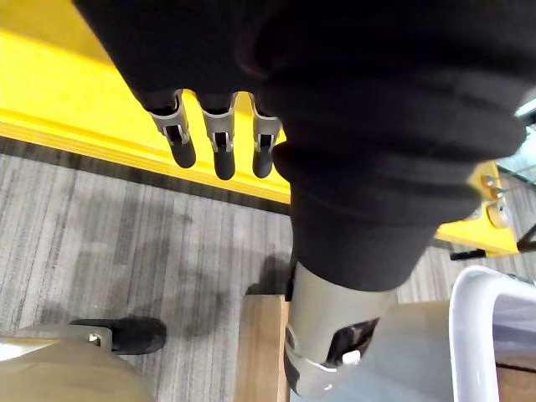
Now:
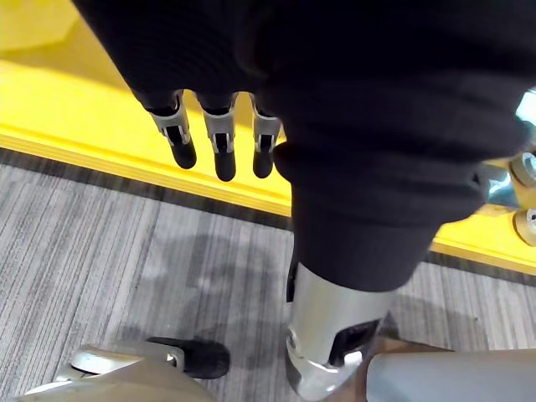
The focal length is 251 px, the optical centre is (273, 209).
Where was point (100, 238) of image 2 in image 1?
[1, 214]
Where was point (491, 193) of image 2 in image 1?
hidden
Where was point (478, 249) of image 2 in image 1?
hidden
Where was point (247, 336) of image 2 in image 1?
[184, 308]
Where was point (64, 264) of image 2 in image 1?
out of view
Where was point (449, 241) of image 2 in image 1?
hidden
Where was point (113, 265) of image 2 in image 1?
[21, 245]
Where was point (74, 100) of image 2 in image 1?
out of view
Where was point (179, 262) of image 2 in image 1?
[104, 238]
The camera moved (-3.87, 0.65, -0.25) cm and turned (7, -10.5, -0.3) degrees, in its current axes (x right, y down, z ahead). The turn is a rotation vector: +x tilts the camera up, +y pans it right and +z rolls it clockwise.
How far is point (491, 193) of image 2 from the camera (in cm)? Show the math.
In image 1: hidden, so can't triangulate
Depth by eye ≈ 55.6 cm
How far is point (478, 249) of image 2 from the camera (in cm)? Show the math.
In image 1: hidden, so can't triangulate
Depth by eye ≈ 55.4 cm
